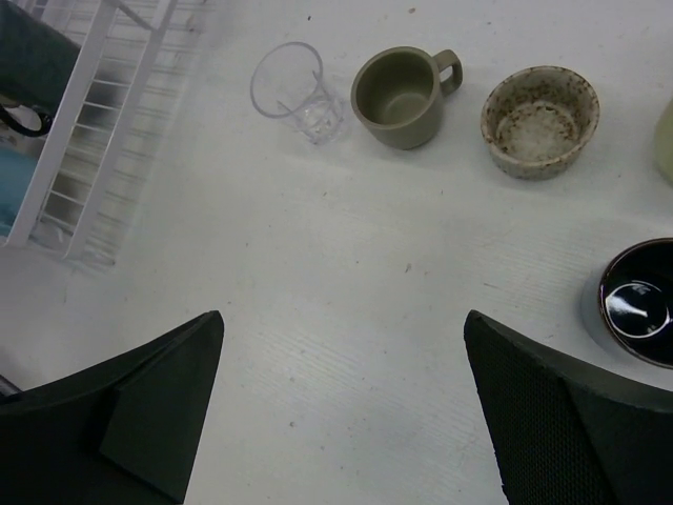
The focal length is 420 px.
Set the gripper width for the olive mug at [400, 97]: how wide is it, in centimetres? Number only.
6.5

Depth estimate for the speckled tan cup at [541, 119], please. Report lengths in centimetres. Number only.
30.0

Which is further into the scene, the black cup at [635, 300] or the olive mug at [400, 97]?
olive mug

